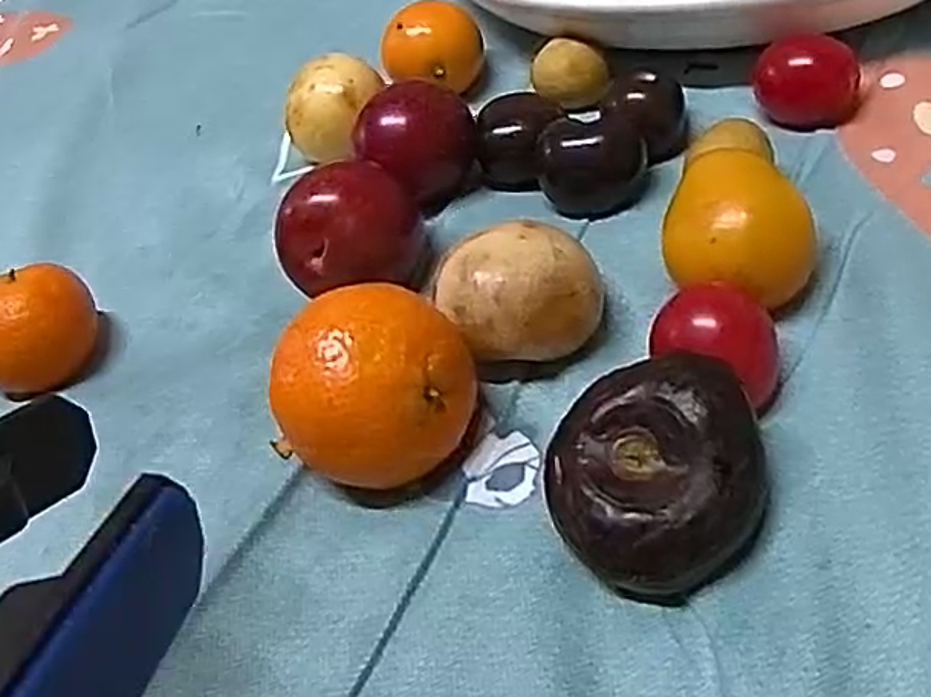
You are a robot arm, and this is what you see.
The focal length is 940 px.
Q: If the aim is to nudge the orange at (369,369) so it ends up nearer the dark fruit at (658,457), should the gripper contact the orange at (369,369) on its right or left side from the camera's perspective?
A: left
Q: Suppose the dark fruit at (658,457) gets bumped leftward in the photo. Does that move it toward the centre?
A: yes
